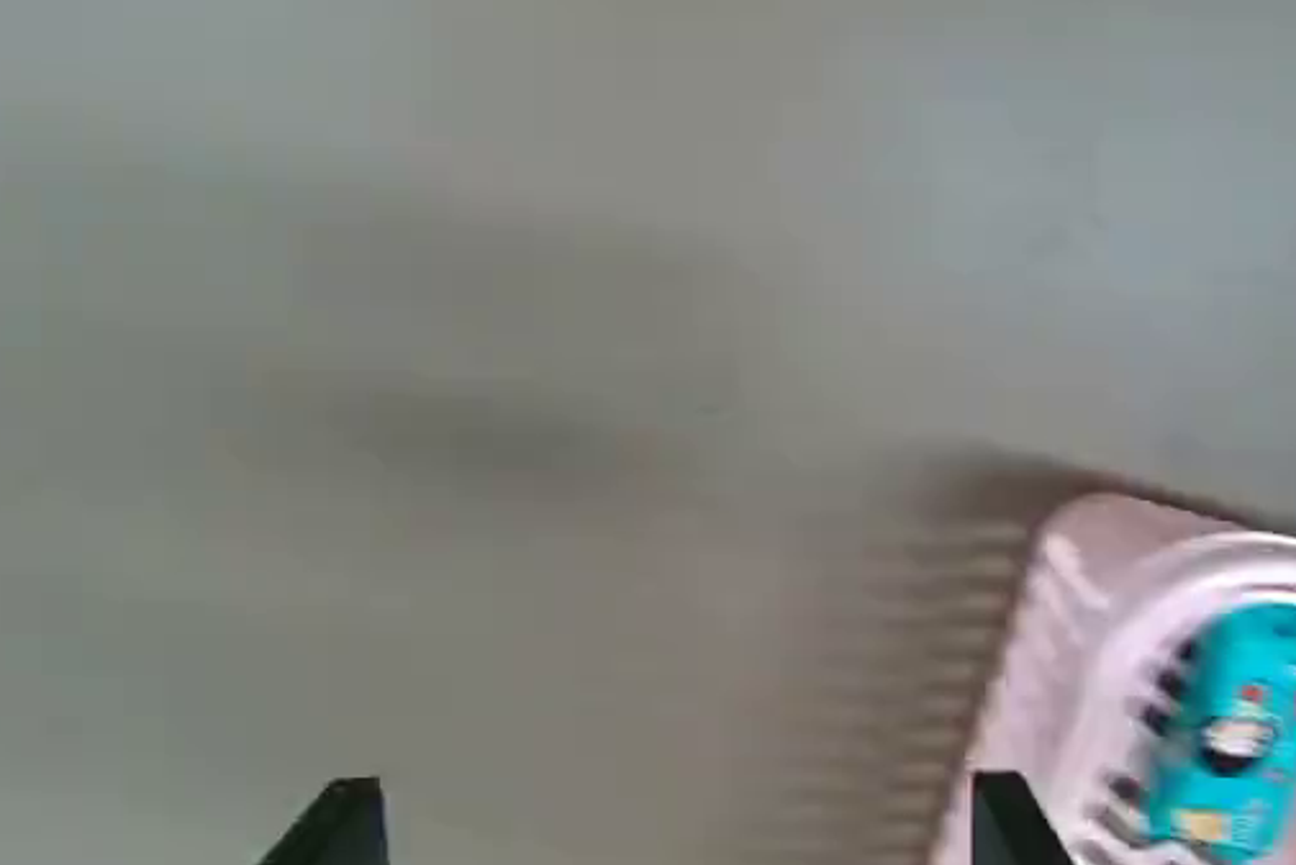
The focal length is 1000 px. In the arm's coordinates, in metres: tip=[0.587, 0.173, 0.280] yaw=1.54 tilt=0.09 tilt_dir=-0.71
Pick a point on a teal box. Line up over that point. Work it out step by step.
Teal box: pixel (1243, 735)
Going straight down, the gripper lands at: (761, 442)
Error right in the image ≈ 0.199 m
Error up in the image ≈ -0.114 m
Image right, in the arm's axes = (cos(yaw), sin(yaw)) = (cos(1.54), sin(1.54)) = (0.031, 1.000)
Image up, in the arm's axes = (-sin(yaw), cos(yaw)) = (-1.000, 0.031)
Move = error right × image right + error up × image up = 0.199 × (0.031, 1.000) + (-0.114) × (-1.000, 0.031) = (0.120, 0.195) m
Target = tip + move = (0.587, 0.173) + (0.120, 0.195) = (0.707, 0.368) m
Distance to move = √(0.120² + 0.195²) = 0.229 m
Lined up before the move (within 0.02 m)? 0.229 ≥ 0.02, so no
